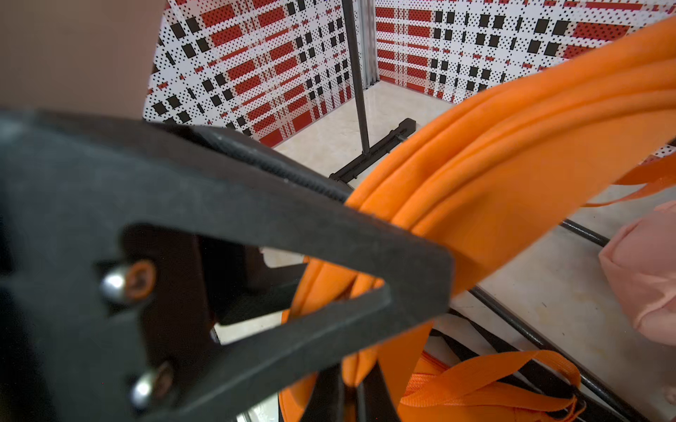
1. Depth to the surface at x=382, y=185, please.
6 cm
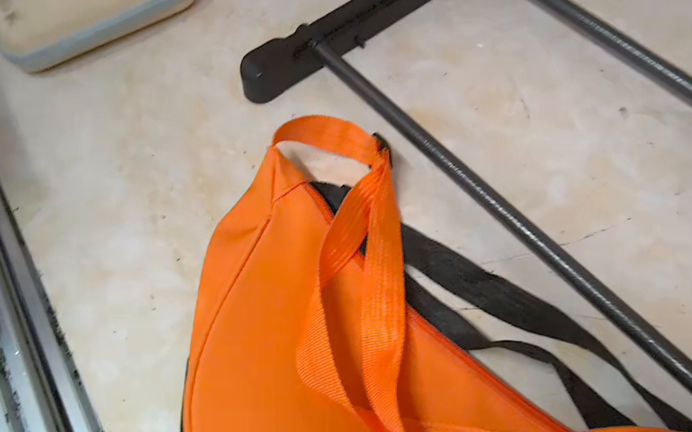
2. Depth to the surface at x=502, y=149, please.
38 cm
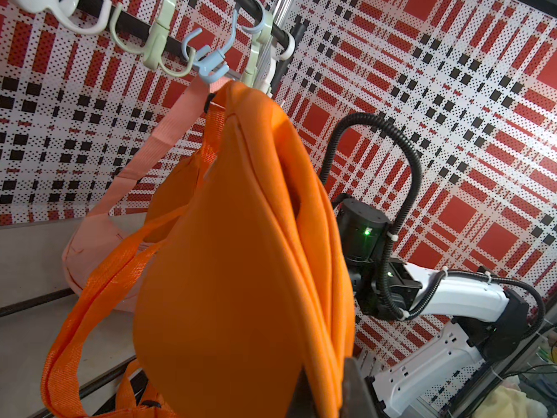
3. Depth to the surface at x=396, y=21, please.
71 cm
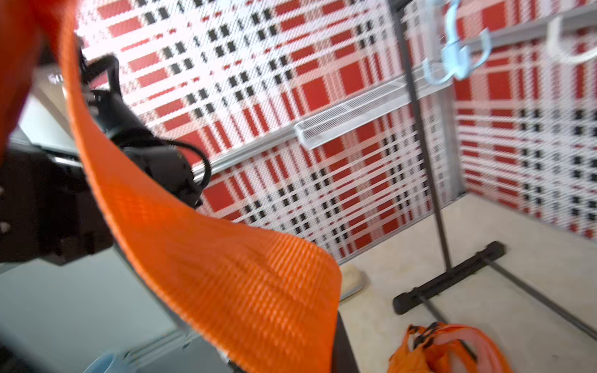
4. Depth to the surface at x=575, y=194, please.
52 cm
